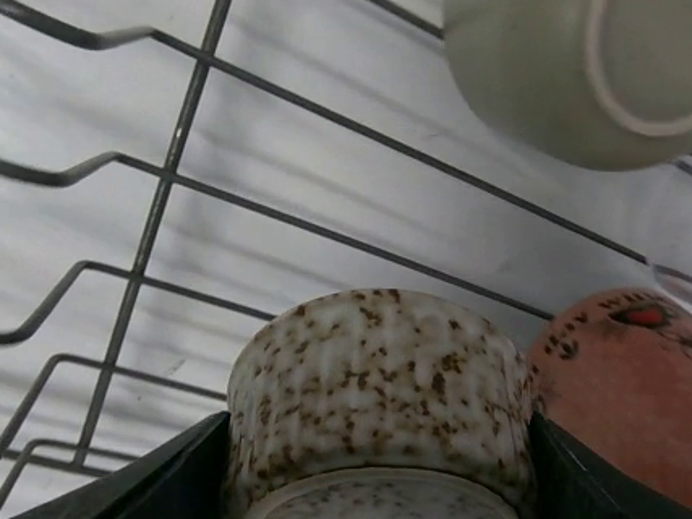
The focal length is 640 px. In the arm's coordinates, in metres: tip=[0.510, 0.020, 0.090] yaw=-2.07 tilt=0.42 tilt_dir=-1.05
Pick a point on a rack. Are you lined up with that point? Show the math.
Rack: pixel (208, 62)
Where the gripper would land: (380, 429)
Offset right in the picture ≈ -0.031 m
Offset up in the picture ≈ 0.073 m
Picture right, in the arm's axes = (cos(yaw), sin(yaw)) = (cos(-2.07), sin(-2.07)) = (-0.479, -0.878)
Picture up, in the arm's axes = (-sin(yaw), cos(yaw)) = (0.878, -0.479)
Move = offset right · picture right + offset up · picture up = -0.031 · (-0.479, -0.878) + 0.073 · (0.878, -0.479) = (0.079, -0.008) m
Target = tip + move = (0.510, 0.020) + (0.079, -0.008) = (0.589, 0.012) m
Length of the move = √(0.079² + (-0.008)²) = 0.079 m
Lined up (within 0.02 m)? 0.079 ≥ 0.02, so no
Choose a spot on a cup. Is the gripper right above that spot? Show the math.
Cup: pixel (637, 378)
Where the gripper would land: (380, 429)
Offset right in the picture ≈ 0.075 m
Offset up in the picture ≈ -0.004 m
Picture right, in the arm's axes = (cos(yaw), sin(yaw)) = (cos(-2.07), sin(-2.07)) = (-0.479, -0.878)
Picture up, in the arm's axes = (-sin(yaw), cos(yaw)) = (0.878, -0.479)
Move = offset right · picture right + offset up · picture up = 0.075 · (-0.479, -0.878) + (-0.004) · (0.878, -0.479) = (-0.039, -0.064) m
Target = tip + move = (0.510, 0.020) + (-0.039, -0.064) = (0.471, -0.044) m
Length of the move = √((-0.039)² + (-0.064)²) = 0.075 m
Lined up (within 0.02 m)? 0.075 ≥ 0.02, so no
